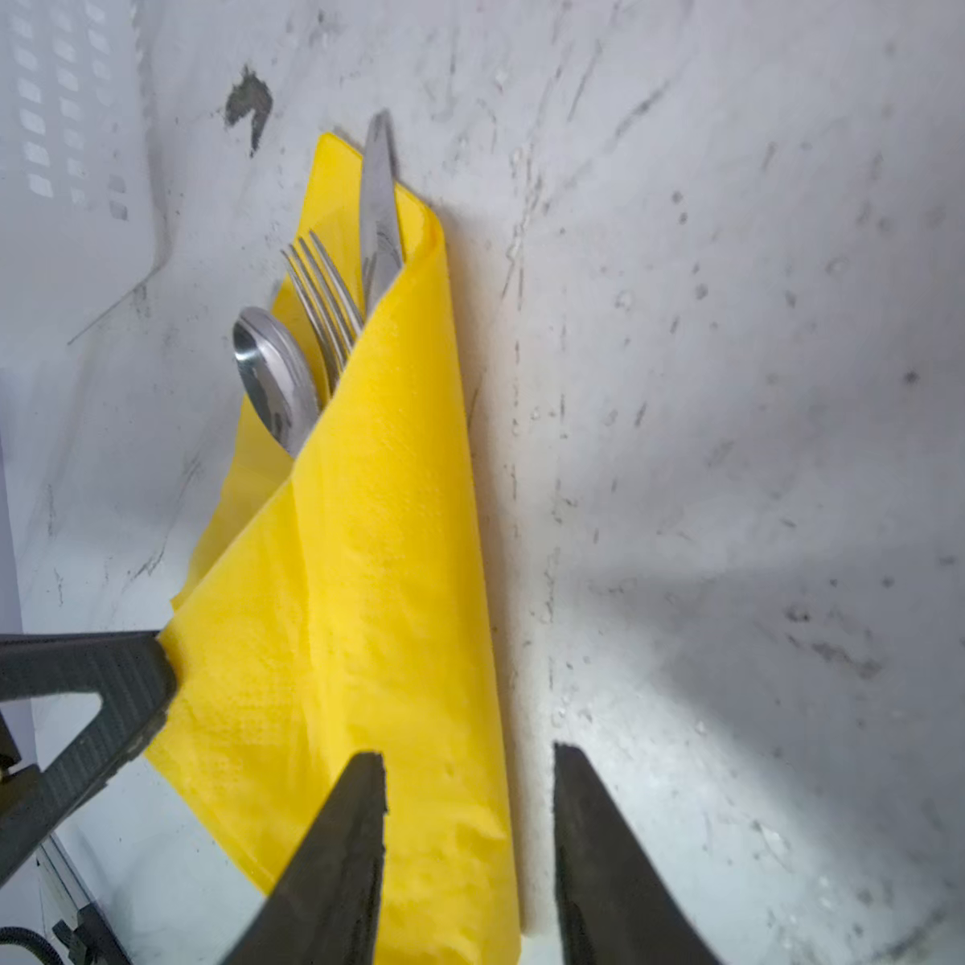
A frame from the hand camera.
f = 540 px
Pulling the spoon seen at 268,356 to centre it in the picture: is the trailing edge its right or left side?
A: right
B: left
B
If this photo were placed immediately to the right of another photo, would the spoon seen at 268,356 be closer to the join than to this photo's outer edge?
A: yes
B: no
A
